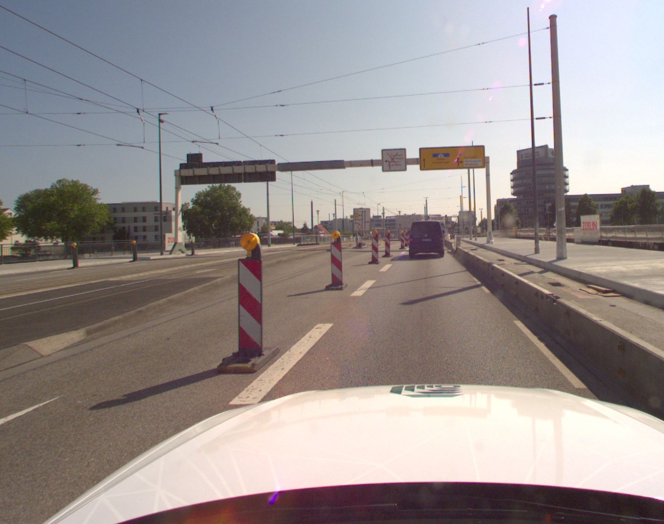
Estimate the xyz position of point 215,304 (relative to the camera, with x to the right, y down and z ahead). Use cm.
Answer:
(-229, 82, 974)

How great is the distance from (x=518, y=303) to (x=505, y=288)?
1.12 meters

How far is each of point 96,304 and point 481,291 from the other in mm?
7952

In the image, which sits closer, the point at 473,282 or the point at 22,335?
the point at 22,335

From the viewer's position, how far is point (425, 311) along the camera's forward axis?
772 centimetres

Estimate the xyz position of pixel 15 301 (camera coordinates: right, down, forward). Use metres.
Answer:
(-6.46, 0.75, 10.76)

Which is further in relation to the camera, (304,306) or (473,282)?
(473,282)

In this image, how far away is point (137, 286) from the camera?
41.9ft

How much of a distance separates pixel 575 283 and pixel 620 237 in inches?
537

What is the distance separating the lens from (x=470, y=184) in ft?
183

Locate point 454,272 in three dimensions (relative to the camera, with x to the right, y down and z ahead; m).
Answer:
(4.19, 0.36, 14.14)

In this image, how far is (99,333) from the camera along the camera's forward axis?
24.3ft

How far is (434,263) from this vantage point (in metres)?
18.2

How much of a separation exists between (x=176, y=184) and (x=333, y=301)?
121 ft

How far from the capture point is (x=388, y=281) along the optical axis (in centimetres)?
1250

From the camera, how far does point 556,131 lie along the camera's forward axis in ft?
49.8

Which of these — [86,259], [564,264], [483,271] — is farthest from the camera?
[86,259]

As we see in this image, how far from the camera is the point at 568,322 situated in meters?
5.06

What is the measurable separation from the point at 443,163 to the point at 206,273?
86.2ft

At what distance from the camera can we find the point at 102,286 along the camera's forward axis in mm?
13156

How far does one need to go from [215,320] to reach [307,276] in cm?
690

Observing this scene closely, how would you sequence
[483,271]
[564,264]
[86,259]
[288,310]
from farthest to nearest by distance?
[86,259], [564,264], [483,271], [288,310]
